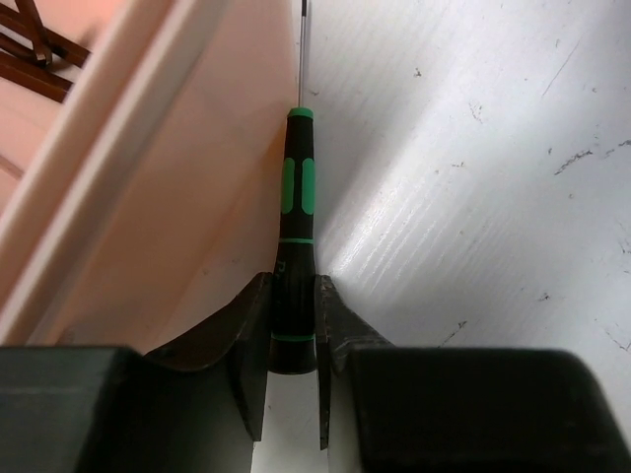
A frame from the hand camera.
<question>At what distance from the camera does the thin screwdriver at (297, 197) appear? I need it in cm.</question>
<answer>14.1 centimeters</answer>
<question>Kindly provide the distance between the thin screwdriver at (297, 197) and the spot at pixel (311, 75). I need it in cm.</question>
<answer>5.2 centimeters</answer>
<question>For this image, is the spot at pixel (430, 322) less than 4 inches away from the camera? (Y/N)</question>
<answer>N</answer>
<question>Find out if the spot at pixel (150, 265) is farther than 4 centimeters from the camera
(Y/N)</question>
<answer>Y</answer>
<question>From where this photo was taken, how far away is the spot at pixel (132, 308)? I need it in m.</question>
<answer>0.100 meters</answer>
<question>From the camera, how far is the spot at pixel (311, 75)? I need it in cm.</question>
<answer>15.3 centimeters</answer>
